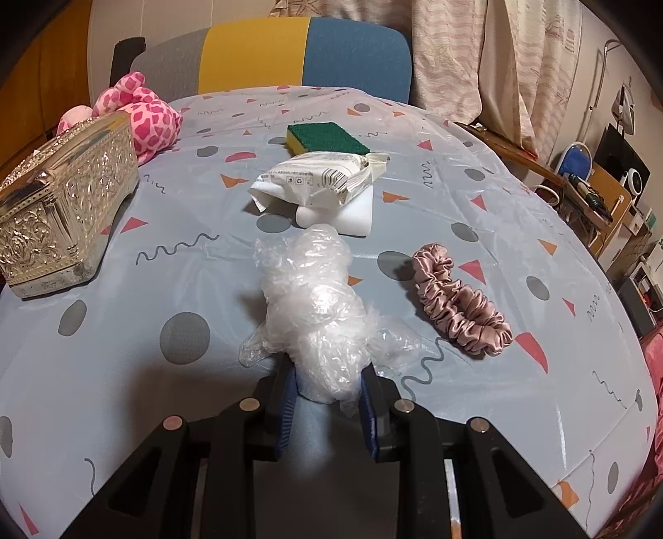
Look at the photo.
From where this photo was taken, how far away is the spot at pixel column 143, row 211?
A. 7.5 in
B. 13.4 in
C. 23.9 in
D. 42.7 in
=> A
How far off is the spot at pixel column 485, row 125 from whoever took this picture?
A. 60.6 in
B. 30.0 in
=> B
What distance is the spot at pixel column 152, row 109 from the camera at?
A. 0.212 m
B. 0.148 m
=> A
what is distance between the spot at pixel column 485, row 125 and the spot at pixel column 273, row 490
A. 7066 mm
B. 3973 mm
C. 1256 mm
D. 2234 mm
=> C
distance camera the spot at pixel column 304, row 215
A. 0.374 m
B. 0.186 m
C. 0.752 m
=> B
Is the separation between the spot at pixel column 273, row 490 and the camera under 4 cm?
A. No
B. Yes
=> A
